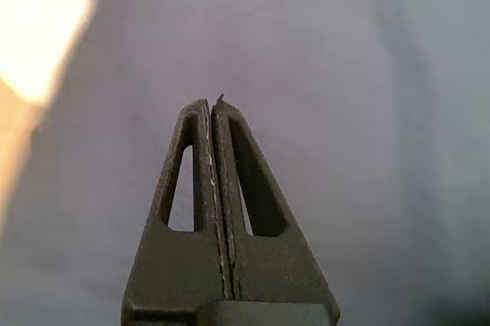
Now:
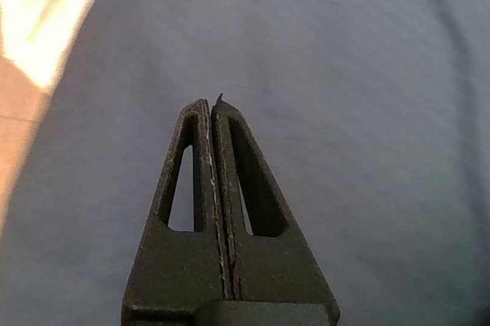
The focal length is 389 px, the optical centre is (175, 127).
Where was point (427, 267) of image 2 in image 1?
[384, 270]
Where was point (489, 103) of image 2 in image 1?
[442, 121]
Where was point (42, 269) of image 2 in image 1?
[35, 276]
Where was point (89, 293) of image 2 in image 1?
[79, 297]
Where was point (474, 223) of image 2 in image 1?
[426, 229]
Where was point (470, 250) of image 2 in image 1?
[422, 254]
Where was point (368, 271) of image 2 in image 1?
[332, 274]
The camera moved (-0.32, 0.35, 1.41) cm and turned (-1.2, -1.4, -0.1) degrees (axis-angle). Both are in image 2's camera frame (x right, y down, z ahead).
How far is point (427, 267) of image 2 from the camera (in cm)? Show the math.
In image 1: (384, 270)
Lens distortion: small
Corrected for the turn = (384, 270) rotated by (1.2, 1.4, 0.1) degrees = (395, 263)
Parallax in x = 395 − 427 = -32 px
Pixels from centre = 395 − 175 = 220 px
Depth = (focal length × move right − pixels from centre × move ahead) / parallax = (389 × (-0.32) − 220 × 1.41) / (-32) = (-124.48 − 310.2) / (-32) = -434.68 / (-32) = 13.6 cm
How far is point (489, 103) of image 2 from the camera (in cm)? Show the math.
In image 1: (442, 121)
Lens distortion: too large to triangulate
Depth ≈ 15.3 cm
